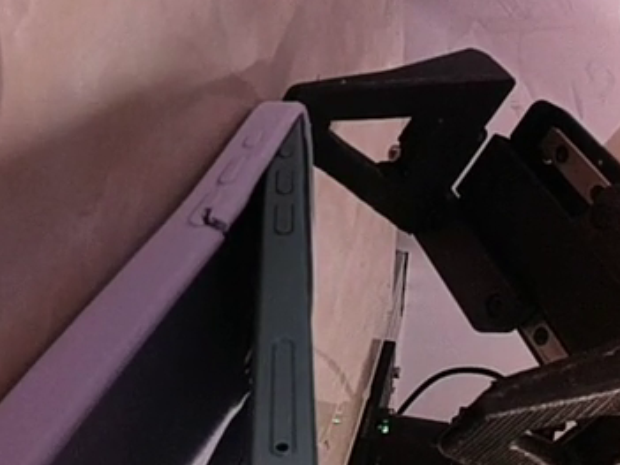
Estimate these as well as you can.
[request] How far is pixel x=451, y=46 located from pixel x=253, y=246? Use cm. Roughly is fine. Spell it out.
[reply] forty-five centimetres
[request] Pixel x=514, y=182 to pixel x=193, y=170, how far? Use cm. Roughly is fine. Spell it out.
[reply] twelve centimetres
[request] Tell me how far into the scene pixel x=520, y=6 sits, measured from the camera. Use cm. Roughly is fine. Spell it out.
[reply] forty-eight centimetres
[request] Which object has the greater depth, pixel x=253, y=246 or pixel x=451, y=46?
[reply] pixel x=451, y=46
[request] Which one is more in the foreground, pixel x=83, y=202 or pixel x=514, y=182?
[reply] pixel x=83, y=202
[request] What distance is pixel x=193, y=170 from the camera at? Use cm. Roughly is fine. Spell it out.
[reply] thirteen centimetres
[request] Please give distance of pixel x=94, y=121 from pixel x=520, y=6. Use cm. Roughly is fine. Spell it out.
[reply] forty-seven centimetres
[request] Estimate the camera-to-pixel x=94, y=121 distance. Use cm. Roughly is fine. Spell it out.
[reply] nine centimetres
